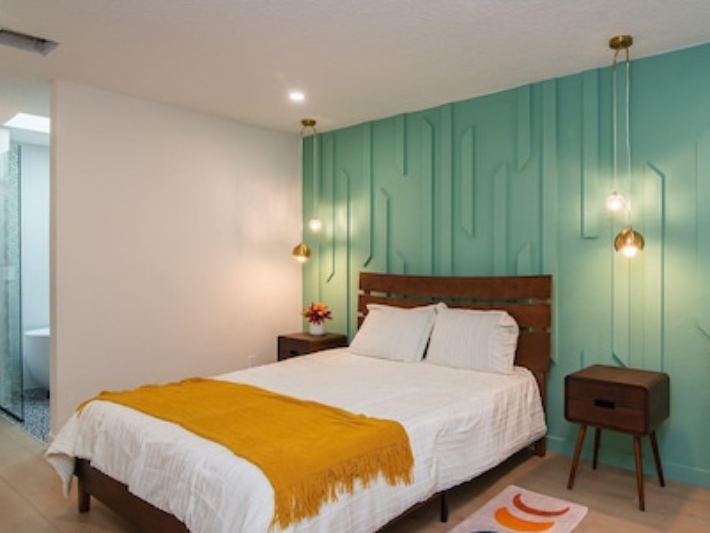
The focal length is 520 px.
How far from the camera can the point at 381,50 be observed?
10.7ft

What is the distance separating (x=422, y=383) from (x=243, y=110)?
2.88 meters

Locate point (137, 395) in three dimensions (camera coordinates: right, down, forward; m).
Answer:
(-1.17, 0.71, 3.09)

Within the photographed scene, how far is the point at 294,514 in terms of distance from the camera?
77.1 inches

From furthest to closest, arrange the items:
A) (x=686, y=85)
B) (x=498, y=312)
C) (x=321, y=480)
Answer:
(x=498, y=312) > (x=686, y=85) > (x=321, y=480)

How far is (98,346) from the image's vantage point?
4307 mm

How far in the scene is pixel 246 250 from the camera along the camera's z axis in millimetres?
5194

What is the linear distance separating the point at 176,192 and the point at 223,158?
0.56 m

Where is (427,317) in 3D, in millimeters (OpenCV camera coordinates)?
(585, 402, 4042)

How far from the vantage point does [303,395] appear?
10.1 feet

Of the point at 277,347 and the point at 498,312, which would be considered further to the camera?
the point at 277,347

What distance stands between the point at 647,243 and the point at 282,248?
3.50 metres

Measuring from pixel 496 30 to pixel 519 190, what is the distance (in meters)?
1.25

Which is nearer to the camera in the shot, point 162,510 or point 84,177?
point 162,510

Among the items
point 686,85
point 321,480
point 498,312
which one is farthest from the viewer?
point 498,312

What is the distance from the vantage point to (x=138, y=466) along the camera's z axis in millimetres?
2511

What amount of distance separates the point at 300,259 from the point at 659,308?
10.8 ft

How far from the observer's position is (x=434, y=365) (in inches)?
147

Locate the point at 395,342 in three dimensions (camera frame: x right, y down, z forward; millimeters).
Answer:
(332, 585, 4010)

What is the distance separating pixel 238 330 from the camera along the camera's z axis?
16.9ft

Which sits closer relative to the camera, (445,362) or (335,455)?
(335,455)

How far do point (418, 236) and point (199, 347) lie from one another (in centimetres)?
217

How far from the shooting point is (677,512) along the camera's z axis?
2622mm
